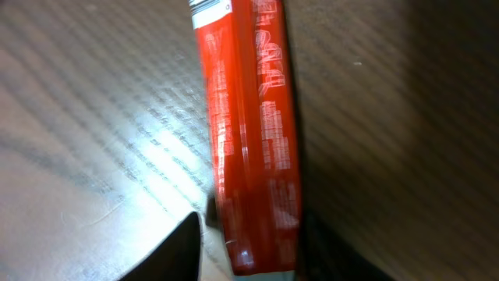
| gripper-frame vertical shift to the packet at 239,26 | 7 cm up. |
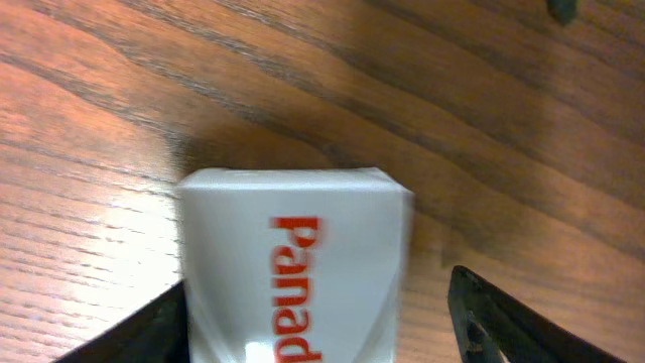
| gripper-frame vertical shift to the box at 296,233 | 3 cm up. |
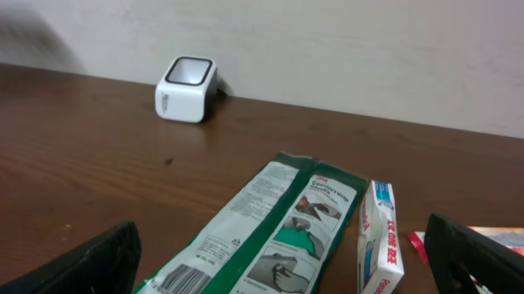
| gripper-frame vertical shift to the packet at 258,253 | 14 cm down. |
